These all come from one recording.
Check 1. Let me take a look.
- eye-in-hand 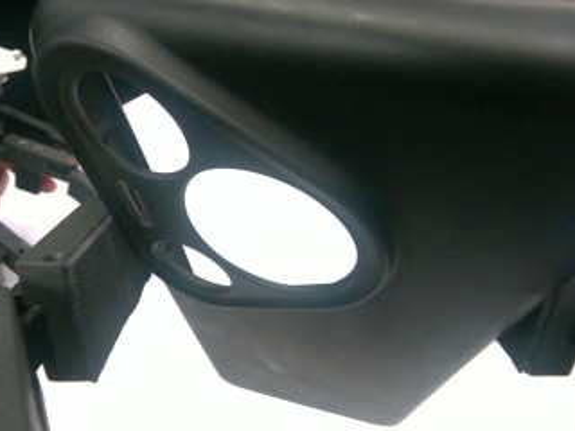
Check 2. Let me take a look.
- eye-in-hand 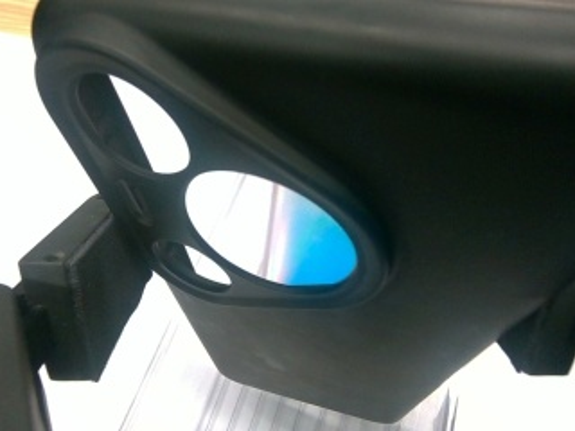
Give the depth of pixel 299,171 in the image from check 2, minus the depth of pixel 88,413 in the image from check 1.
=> -20.2 centimetres
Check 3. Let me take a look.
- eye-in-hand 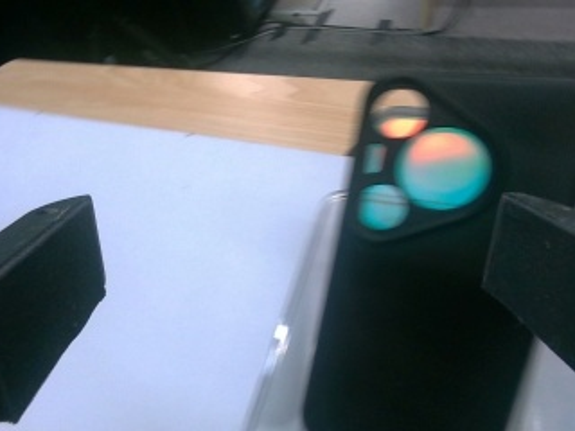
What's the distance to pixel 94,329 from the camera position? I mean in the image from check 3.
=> ~24.7 centimetres
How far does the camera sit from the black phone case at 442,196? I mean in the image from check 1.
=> ~5.7 centimetres
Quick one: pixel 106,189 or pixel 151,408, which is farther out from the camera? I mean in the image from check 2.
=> Pixel 151,408
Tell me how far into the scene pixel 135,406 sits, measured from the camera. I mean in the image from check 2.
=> ~19.6 centimetres
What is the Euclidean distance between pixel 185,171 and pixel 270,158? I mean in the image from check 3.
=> ~6.9 centimetres
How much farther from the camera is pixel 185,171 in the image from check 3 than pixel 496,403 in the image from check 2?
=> 12.5 centimetres
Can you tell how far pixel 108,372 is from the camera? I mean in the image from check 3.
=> ~23.0 centimetres
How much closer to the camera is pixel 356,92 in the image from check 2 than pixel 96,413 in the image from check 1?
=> 21.0 centimetres
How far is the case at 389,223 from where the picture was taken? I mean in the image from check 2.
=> ~6.3 centimetres
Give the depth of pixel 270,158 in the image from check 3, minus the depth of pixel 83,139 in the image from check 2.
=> 22.7 centimetres
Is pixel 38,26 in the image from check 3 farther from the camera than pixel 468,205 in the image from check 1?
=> Yes
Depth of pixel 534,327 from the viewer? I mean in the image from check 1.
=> ~7.7 centimetres
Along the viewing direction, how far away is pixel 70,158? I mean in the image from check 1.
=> ~27.0 centimetres
